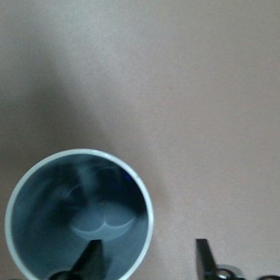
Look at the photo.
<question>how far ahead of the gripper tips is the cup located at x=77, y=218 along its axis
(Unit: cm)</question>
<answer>Something like 5 cm.</answer>
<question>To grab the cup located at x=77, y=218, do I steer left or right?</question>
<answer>Left, judging by the image.</answer>
